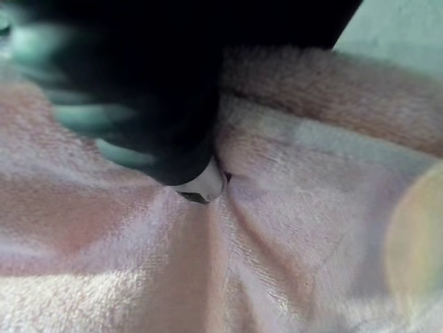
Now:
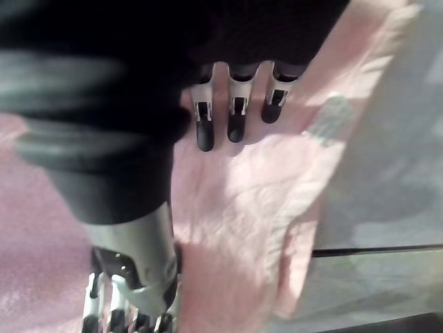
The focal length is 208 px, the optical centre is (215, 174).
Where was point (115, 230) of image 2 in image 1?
moved
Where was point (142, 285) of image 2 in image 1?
on the gripper
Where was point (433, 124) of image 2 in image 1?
out of view
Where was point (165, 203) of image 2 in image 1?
on the gripper
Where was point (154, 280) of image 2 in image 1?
on the gripper
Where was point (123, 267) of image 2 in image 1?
on the gripper
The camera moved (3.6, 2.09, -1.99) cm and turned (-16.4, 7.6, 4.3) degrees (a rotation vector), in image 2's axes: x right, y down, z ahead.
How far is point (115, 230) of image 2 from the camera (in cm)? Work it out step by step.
Match in image 1: it moved, so can't triangulate
Depth by eye ~ 6.0 cm
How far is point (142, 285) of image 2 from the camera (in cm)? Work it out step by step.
Match in image 1: it moves with the camera, so can't triangulate
Depth by eye ~ 7.7 cm
